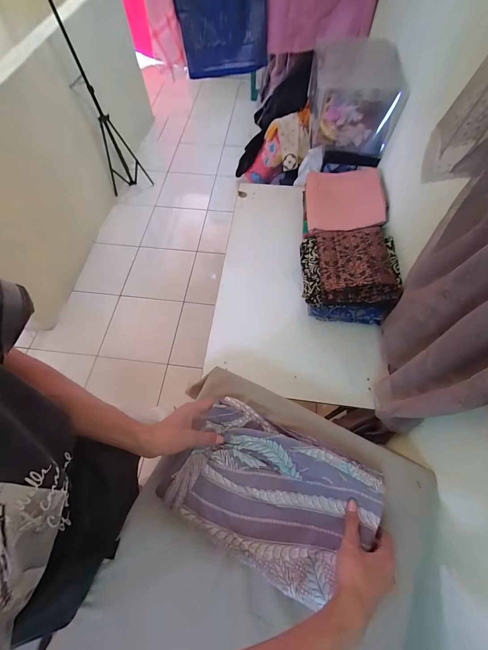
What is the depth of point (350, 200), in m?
0.903
